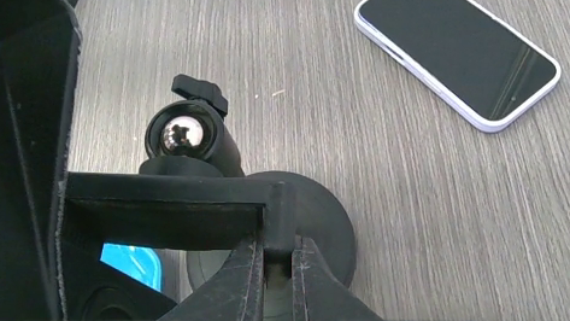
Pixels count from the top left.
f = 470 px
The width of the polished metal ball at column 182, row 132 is 1.5 centimeters.
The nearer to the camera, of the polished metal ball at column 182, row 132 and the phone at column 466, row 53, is the polished metal ball.
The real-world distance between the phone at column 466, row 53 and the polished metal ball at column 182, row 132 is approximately 25.6 centimeters.
